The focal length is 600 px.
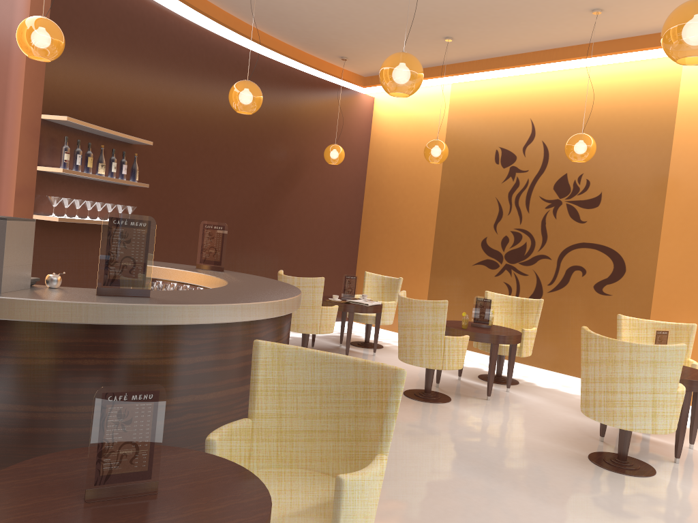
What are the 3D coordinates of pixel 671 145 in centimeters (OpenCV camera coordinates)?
(356, -128, 668)

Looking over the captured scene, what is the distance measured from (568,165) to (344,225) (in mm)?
3606

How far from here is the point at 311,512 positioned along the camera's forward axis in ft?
7.53

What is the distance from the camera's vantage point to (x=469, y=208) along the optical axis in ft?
27.9

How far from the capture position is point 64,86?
17.8 ft

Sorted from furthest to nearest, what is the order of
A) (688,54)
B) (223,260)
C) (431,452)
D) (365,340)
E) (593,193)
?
(365,340)
(593,193)
(223,260)
(431,452)
(688,54)

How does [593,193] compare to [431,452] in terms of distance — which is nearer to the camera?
[431,452]

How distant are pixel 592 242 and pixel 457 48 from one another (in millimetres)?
2930

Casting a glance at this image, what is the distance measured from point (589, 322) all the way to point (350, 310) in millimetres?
2870

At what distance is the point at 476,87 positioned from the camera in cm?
850

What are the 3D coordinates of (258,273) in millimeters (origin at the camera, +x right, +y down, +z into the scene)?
(-1276, 167, 8473)

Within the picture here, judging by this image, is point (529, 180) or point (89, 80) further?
point (529, 180)

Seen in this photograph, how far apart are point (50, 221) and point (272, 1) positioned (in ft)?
11.0

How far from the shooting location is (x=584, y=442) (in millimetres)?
5084

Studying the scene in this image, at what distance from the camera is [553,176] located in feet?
25.1

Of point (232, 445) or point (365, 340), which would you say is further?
point (365, 340)

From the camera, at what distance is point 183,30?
692 cm

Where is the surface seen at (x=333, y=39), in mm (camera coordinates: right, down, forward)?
(-197, -2855, 7755)

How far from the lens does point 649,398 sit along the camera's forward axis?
13.9ft

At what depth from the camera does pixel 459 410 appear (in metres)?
5.66

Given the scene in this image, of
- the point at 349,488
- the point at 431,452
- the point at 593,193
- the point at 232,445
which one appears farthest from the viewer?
the point at 593,193

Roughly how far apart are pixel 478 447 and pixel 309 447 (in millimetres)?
2345

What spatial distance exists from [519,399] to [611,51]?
3.99m
